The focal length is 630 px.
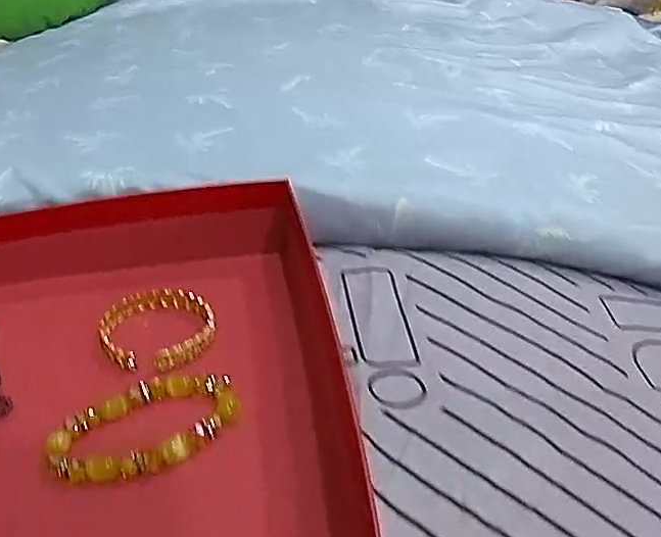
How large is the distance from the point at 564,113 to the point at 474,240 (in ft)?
0.774

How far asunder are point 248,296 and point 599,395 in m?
0.189

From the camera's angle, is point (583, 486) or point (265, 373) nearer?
point (583, 486)

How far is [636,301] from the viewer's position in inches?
14.18

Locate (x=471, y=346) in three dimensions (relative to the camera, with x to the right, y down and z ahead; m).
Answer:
(0.071, 0.035, 0.311)

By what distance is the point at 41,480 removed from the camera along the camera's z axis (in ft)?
0.747

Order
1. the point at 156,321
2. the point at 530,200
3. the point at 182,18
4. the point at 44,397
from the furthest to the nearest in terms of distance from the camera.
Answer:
the point at 182,18 → the point at 530,200 → the point at 156,321 → the point at 44,397

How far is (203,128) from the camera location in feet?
1.496

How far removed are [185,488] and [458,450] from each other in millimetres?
114

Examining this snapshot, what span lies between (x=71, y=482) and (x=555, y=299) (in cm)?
27.3

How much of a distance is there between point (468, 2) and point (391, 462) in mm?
854

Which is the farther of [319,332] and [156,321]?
[156,321]

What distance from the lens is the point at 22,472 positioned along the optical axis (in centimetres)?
23.1

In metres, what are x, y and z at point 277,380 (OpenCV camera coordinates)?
(-0.024, 0.051, 0.284)

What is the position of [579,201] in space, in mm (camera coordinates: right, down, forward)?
(164, -51, 392)

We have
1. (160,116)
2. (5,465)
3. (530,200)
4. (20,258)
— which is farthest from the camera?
(160,116)

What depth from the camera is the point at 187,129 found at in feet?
1.488

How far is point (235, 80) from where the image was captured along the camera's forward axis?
0.552 metres

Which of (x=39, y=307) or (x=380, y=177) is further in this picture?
(x=380, y=177)

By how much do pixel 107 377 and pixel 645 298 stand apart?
0.319 meters

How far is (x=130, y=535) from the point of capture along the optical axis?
20.8cm

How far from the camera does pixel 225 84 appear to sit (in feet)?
1.789

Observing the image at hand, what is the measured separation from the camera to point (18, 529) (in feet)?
0.676
